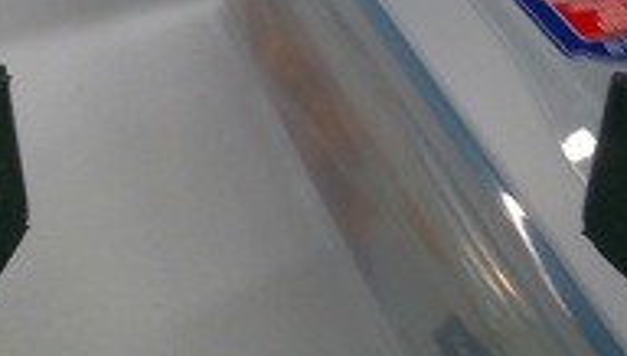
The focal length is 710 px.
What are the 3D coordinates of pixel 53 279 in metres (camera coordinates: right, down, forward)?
(-0.063, 0.024, 0.168)

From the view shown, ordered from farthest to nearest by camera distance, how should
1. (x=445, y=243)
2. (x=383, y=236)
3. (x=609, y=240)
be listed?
(x=383, y=236), (x=445, y=243), (x=609, y=240)

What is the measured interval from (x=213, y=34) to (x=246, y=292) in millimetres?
95

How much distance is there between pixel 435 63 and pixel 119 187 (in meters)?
0.09

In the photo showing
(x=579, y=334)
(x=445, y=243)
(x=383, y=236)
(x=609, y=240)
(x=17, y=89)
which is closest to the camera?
(x=609, y=240)

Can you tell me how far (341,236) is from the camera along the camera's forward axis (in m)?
0.20

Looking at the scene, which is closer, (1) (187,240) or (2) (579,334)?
(2) (579,334)

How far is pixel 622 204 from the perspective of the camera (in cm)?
9.9

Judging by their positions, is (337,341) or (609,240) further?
(337,341)

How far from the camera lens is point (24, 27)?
8.39 inches

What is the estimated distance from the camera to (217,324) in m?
0.17

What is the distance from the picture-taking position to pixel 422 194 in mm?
147

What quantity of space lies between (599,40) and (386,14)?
0.05m

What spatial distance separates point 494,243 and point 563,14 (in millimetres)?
69

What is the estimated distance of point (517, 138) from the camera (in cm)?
14.5

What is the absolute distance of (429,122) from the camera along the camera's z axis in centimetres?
14.7

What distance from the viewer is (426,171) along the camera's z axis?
0.472 ft

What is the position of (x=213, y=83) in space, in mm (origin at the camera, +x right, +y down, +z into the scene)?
(-32, -30, 220)

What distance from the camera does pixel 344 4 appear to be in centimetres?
16.3

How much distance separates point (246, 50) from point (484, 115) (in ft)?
0.34

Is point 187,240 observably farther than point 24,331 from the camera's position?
Yes

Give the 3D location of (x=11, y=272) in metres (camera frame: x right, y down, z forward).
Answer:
(-0.073, 0.023, 0.166)
